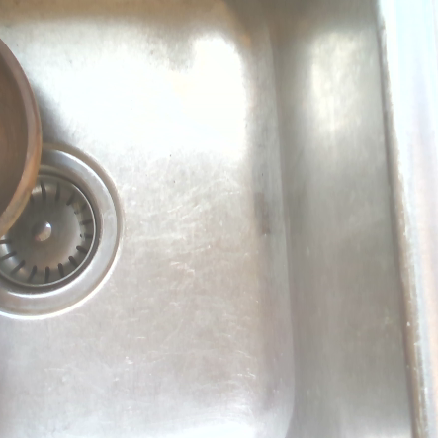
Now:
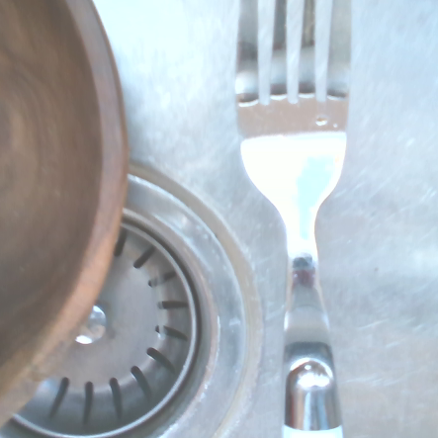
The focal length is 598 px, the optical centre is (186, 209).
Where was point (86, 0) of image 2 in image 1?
[17, 66]
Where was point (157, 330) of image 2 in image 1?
[78, 230]
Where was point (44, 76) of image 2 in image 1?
[7, 103]
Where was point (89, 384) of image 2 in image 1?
[45, 261]
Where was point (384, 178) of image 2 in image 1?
[175, 138]
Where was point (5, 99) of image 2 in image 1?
out of view
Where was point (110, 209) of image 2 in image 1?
[32, 147]
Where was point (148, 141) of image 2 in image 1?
[61, 132]
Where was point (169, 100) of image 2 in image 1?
[69, 111]
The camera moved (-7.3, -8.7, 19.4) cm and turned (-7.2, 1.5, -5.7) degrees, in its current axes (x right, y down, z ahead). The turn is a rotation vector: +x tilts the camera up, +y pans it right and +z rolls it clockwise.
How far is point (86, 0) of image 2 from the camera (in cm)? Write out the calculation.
Match in image 1: (17, 66)
Lens distortion: small
Without the rotation = (17, 66) rotated by (7.2, -1.5, 5.7) degrees = (12, -36)
Disparity in x = 12 - 86 = -74 px
Pixels from centre = 12 - 186 = -174 px
Depth = (focal length * move right - pixels from centre * move ahead) / disparity = (598 * (-7.3) - (-174) * 19.4) / (-74) = (-4365.4 - (-3375.6)) / (-74) = -989.8 / (-74) = 13.4 cm
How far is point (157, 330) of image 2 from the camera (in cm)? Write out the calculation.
Match in image 1: (78, 230)
Lens distortion: small
Without the rotation = (78, 230) rotated by (7.2, -1.5, 5.7) degrees = (63, 143)
Disparity in y = 143 - 330 = -187 px
Pixels from centre = 143 - 209 = -66 px
Depth = (focal length * move down - pixels from centre * move ahead) / disparity = (598 * (-8.7) - (-66) * 19.4) / (-187) = (-5202.6 - (-1280.4)) / (-187) = -3922.2 / (-187) = 21.0 cm
